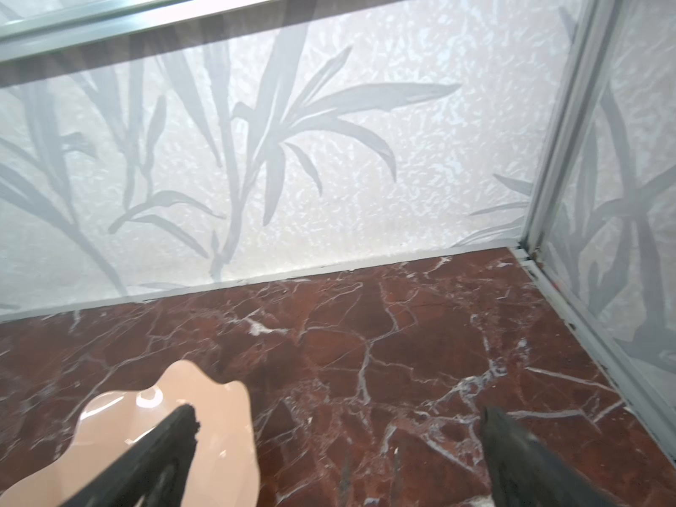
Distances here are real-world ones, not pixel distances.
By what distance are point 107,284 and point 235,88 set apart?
0.469m

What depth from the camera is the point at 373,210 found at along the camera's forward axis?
505mm

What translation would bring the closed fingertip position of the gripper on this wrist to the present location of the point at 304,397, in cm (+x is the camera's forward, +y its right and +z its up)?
(26.7, -4.0, -12.0)

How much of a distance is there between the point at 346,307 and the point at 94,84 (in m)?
0.456

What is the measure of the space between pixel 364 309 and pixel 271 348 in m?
0.152

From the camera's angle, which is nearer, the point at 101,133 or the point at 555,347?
the point at 555,347

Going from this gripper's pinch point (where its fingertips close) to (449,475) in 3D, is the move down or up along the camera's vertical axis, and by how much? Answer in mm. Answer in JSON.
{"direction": "down", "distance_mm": 155}

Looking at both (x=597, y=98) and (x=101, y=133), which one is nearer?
(x=597, y=98)

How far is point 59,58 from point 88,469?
463 millimetres

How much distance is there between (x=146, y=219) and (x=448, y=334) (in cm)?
52.6

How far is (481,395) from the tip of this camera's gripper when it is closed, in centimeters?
30.8

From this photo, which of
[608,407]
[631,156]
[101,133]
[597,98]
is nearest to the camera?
[608,407]

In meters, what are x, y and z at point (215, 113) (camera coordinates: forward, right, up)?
(0.406, -0.176, 0.187)

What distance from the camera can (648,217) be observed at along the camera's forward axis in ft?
1.099

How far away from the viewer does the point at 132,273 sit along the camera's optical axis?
568mm

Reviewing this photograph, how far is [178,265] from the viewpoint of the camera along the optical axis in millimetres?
559

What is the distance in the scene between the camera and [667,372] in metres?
0.335

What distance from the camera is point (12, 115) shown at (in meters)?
0.394

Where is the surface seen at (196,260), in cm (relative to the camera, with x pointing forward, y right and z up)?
(55.3, -27.6, -1.2)

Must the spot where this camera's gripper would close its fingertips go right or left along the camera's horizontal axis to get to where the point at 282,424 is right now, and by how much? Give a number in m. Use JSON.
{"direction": "left", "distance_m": 0.065}

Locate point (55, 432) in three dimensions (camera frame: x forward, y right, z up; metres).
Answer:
(0.379, -0.383, -0.227)

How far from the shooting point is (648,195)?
0.331m

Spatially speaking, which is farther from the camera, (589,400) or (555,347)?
(555,347)

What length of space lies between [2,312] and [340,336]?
75.8cm

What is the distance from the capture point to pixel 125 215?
494 mm

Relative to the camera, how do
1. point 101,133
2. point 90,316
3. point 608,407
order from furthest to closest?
point 90,316
point 101,133
point 608,407

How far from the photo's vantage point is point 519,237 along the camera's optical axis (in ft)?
1.743
